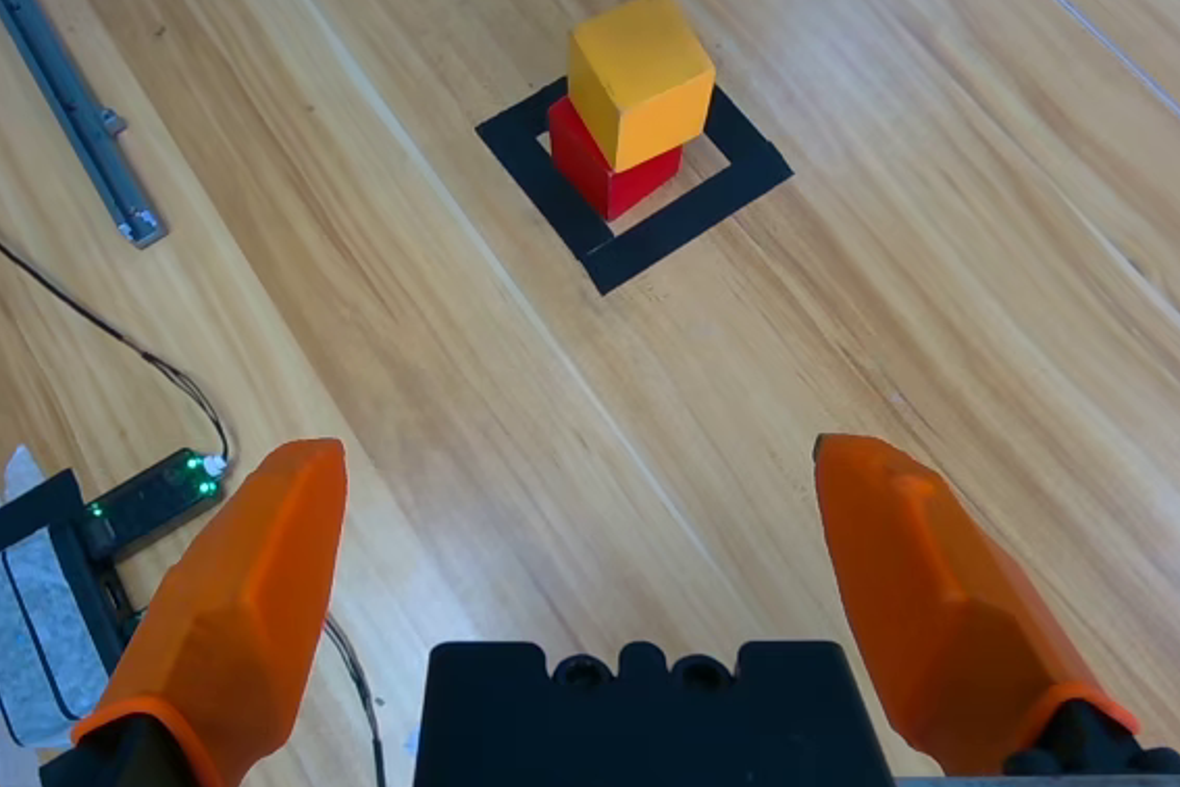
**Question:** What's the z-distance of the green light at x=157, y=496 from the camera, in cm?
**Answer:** 32.4cm.

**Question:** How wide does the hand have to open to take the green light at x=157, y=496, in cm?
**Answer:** 2.8cm.

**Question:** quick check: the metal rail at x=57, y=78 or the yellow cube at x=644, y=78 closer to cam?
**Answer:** The yellow cube.

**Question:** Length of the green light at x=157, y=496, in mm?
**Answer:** 61mm.

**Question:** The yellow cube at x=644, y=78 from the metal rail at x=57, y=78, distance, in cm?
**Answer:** 28.2cm.

